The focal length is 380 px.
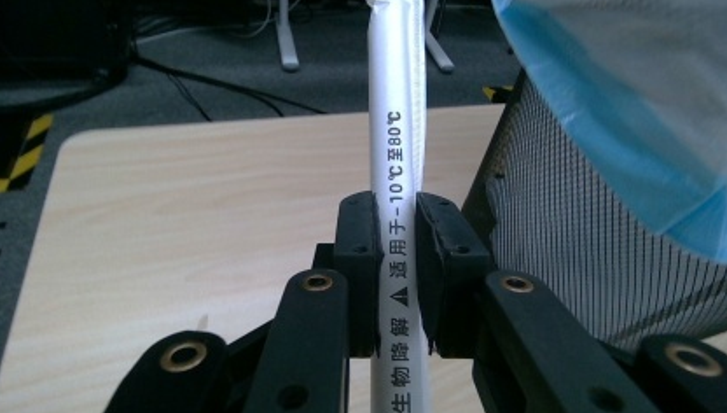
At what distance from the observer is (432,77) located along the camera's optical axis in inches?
71.04

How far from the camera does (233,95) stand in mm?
1480

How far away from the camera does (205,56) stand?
1.62 meters

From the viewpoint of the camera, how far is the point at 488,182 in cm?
29.3

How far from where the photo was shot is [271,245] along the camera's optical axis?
0.999 ft

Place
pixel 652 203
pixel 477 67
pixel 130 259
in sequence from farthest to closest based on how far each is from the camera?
pixel 477 67 → pixel 130 259 → pixel 652 203

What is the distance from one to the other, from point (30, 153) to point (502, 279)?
4.882ft

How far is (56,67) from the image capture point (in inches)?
51.62

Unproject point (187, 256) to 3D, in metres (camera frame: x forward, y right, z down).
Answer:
(0.286, -0.134, 0.038)

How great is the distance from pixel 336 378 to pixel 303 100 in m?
1.56

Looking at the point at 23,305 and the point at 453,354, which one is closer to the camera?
the point at 453,354

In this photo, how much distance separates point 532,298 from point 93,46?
167.1cm

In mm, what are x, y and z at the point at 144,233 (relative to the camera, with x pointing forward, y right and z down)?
(293, -172, 21)

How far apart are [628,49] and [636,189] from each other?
0.191ft

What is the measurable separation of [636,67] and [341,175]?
0.26m

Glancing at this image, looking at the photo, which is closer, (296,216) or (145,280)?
(145,280)

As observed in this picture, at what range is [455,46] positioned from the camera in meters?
2.08

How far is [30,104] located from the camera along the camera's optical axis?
126.1cm

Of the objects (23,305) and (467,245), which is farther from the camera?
(23,305)

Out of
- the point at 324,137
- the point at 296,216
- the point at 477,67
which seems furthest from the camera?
the point at 477,67

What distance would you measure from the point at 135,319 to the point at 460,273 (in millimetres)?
253

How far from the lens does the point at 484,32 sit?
2.28 metres

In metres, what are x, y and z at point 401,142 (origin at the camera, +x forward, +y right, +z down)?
(0.107, 0.011, -0.018)
